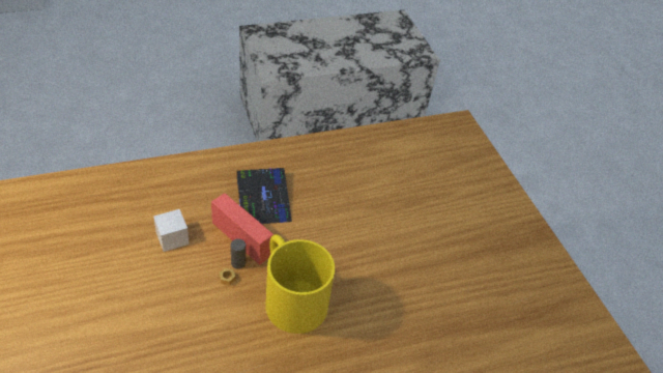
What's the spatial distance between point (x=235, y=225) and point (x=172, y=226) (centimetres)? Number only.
8.5

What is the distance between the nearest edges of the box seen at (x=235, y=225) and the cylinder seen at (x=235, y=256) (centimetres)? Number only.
0.9

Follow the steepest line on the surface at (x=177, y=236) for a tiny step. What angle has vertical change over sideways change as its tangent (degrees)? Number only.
89

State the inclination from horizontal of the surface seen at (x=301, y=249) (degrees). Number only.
90

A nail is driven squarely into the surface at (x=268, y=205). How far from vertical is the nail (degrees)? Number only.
11

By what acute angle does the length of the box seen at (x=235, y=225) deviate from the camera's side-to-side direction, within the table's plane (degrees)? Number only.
43

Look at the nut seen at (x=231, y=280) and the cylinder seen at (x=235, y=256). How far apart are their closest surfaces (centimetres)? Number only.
0.9

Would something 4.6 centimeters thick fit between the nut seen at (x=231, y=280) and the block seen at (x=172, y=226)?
yes

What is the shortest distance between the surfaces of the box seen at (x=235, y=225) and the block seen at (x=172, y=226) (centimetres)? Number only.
4.2

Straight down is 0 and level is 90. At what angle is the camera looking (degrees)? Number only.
43

